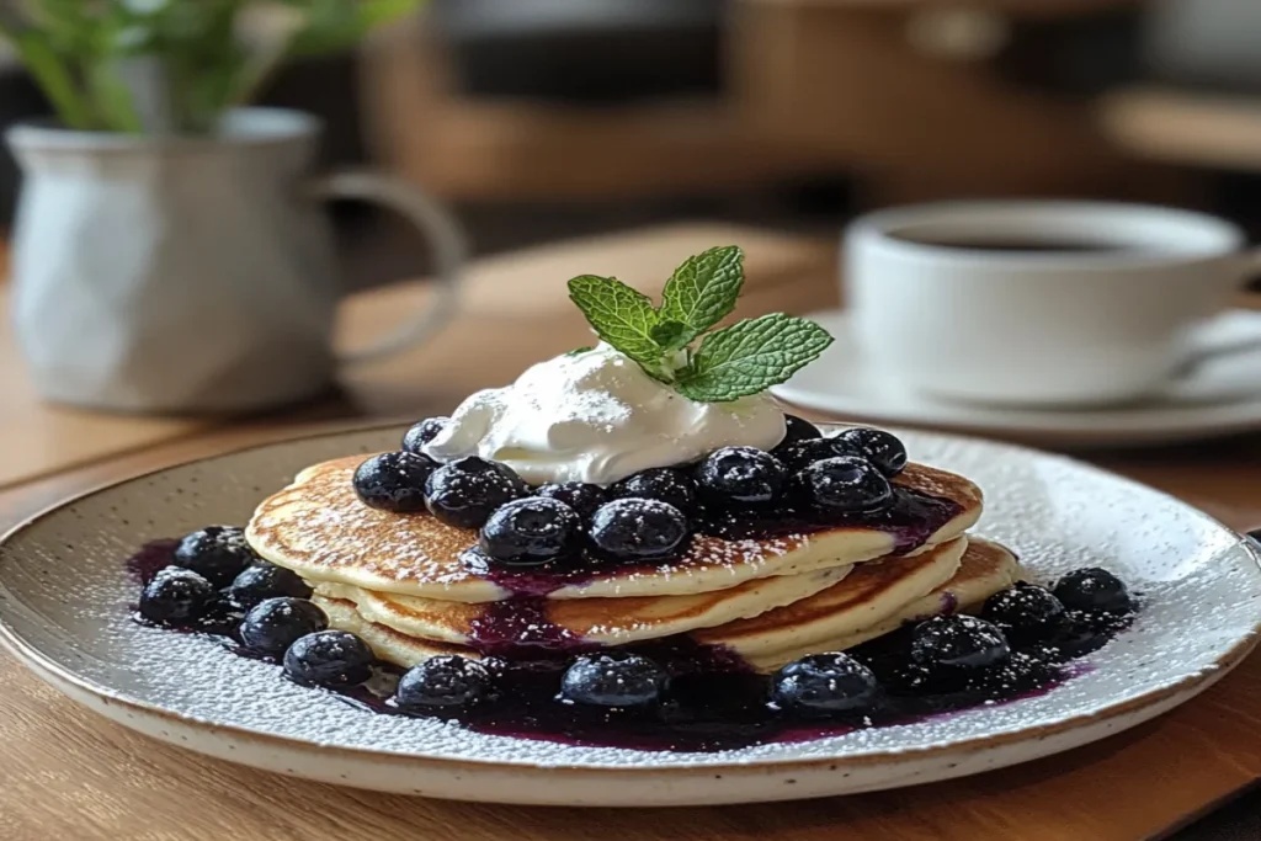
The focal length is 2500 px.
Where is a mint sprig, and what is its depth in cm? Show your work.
Position in the image: (692, 321)
Edges: (569, 294), (817, 357)
Size in pixels = sqrt((817 - 569)^2 + (357 - 294)^2) = 256 px
True size ≈ 4.2 cm
Distance from the camera = focal length * true size / size in pixels = 2500 * 4.2 / 256 = 41.0 cm
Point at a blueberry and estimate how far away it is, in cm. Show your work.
Position in the image: (825, 684)
Edges: (772, 686), (876, 682)
Size in pixels = sqrt((876 - 772)^2 + (686 - 682)^2) = 104 px
True size ≈ 1.5 cm
Distance from the camera = focal length * true size / size in pixels = 2500 * 1.5 / 104 = 36.1 cm
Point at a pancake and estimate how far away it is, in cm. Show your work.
Position in the image: (437, 567)
Edges: (246, 536), (957, 536)
Size in pixels = 957 - 246 = 711 px
True size ≈ 10.9 cm
Distance from the camera = focal length * true size / size in pixels = 2500 * 10.9 / 711 = 38.3 cm
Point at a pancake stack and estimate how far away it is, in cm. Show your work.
Position in the image: (618, 601)
Edges: (253, 544), (1009, 583)
Size in pixels = sqrt((1009 - 253)^2 + (583 - 544)^2) = 757 px
True size ≈ 11.5 cm
Distance from the camera = focal length * true size / size in pixels = 2500 * 11.5 / 757 = 38.0 cm
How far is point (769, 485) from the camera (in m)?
0.383
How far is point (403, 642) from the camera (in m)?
0.378
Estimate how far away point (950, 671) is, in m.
0.366
